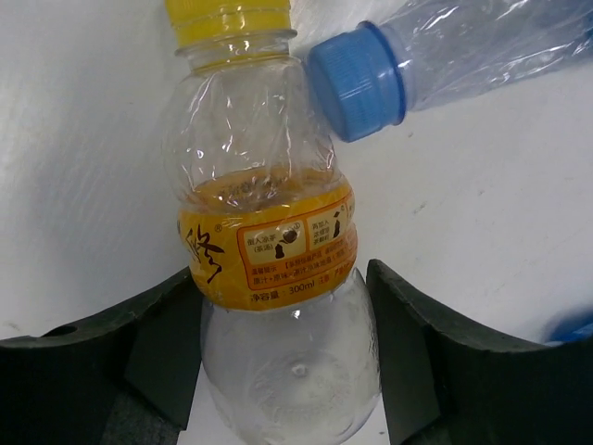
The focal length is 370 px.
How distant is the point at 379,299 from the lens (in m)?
0.122

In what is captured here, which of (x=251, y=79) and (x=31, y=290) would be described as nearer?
(x=251, y=79)

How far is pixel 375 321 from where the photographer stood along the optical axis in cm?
12.8

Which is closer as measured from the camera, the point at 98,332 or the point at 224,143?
the point at 98,332

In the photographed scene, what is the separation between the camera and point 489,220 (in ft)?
0.582

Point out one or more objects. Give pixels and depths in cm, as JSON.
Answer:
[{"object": "stubby yellow-capped bottle", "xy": [264, 167], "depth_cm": 9.6}]

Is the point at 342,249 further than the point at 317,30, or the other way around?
the point at 317,30

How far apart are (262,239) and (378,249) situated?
9.1 centimetres

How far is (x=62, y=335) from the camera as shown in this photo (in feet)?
0.238

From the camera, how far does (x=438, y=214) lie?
16.9cm

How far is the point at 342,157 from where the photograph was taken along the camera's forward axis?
0.484ft

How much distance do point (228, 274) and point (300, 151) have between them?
39 mm

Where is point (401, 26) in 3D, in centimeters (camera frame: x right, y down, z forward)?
(3.5, -7.0, 13.1)

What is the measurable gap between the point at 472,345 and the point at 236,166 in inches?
2.66

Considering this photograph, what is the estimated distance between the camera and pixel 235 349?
0.110 m

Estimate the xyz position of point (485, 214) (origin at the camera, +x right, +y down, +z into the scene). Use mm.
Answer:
(87, -3, 175)

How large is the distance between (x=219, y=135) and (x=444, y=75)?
0.318 feet

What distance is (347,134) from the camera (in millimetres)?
110
